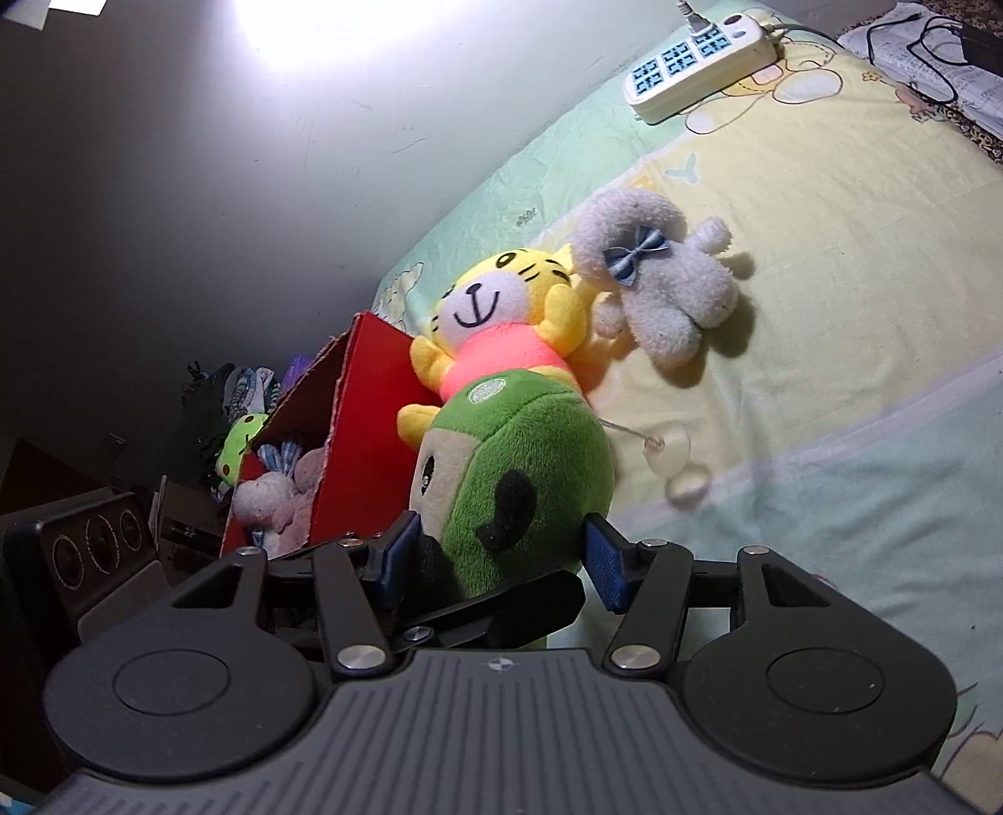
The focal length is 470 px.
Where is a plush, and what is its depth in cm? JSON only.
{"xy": [514, 476], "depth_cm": 12.7}
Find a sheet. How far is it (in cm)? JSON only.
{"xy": [847, 252], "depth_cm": 20.1}
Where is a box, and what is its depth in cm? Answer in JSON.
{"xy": [370, 440], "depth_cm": 30.2}
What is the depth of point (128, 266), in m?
0.761
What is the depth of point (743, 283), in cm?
25.3
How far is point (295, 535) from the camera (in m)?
0.398
